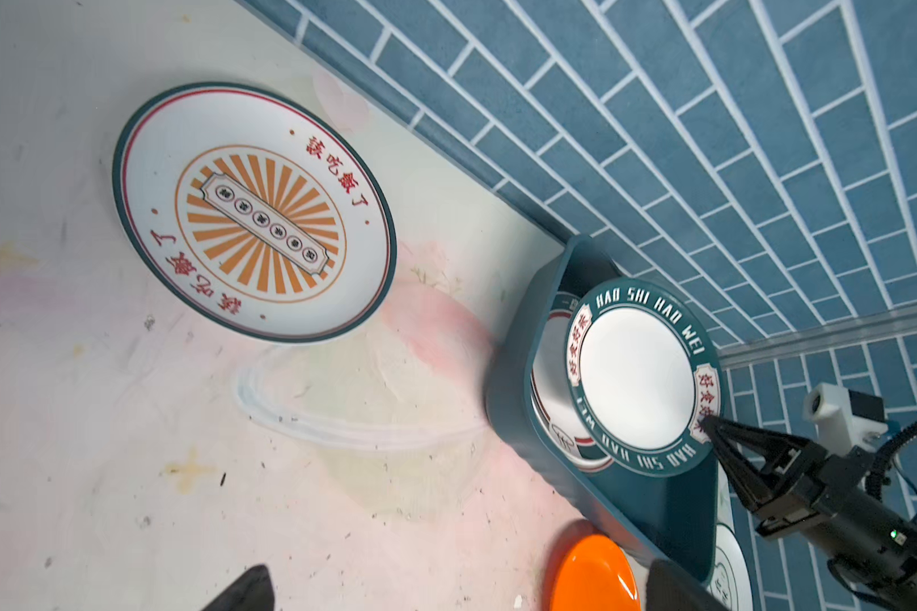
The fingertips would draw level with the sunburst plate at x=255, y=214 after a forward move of 0.23 meters.
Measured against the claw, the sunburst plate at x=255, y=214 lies left.
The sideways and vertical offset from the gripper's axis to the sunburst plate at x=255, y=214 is 0.14 meters to the left and 0.05 meters up.
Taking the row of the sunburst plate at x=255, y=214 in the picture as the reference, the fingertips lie below it.
